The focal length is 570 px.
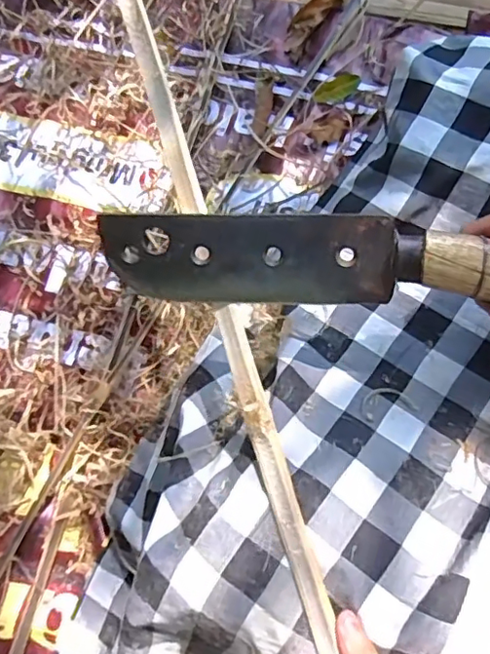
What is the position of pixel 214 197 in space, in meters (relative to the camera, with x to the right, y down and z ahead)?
(-0.033, -0.153, 0.660)

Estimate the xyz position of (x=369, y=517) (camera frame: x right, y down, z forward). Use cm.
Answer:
(9.1, 13.2, 42.0)

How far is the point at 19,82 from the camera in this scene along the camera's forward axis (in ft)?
2.461

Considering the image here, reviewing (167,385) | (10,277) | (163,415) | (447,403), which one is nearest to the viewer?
(447,403)

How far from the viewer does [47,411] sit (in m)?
0.684

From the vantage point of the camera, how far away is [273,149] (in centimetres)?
66.2

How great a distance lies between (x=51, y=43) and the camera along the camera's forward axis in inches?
29.19

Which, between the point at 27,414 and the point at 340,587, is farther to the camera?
the point at 27,414

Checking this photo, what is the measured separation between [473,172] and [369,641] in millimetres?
342

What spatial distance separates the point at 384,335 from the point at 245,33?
1.501ft

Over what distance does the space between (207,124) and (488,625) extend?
58.5 centimetres

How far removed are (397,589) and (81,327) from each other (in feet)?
1.440

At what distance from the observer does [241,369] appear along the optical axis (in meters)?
0.436

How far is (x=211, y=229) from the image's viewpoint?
411mm

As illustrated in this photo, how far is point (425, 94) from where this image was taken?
1.471 ft

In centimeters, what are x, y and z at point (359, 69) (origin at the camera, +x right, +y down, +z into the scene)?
(14.3, -32.2, 66.3)

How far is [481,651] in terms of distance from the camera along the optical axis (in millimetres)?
387

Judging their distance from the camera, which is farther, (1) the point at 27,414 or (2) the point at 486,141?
(1) the point at 27,414

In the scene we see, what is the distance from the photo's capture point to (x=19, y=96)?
2.451 ft

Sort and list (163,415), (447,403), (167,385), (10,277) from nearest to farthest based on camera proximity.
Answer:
1. (447,403)
2. (163,415)
3. (167,385)
4. (10,277)

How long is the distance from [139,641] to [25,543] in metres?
0.231

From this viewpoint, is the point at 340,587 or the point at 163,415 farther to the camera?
the point at 163,415

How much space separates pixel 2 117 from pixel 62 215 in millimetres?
172
